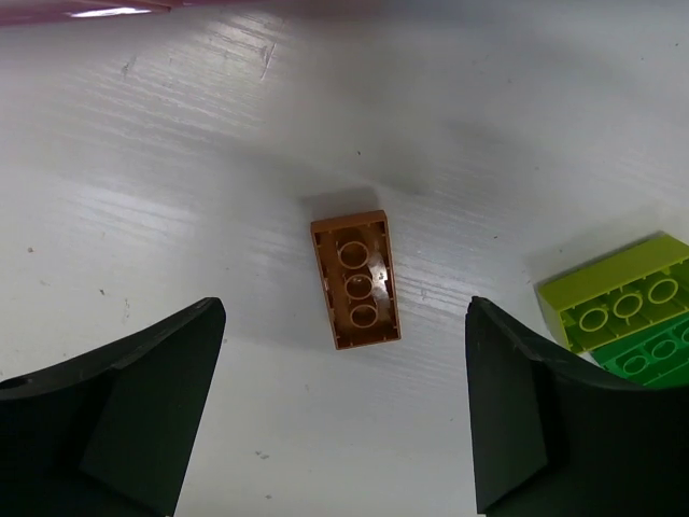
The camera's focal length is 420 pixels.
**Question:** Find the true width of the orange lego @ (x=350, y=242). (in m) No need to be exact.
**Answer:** 0.03m.

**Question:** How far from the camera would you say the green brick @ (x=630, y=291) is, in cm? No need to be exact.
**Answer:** 19cm.

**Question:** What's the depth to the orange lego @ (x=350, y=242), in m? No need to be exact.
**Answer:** 0.18m.

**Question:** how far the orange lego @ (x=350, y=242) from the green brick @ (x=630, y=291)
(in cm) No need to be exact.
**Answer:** 13cm.

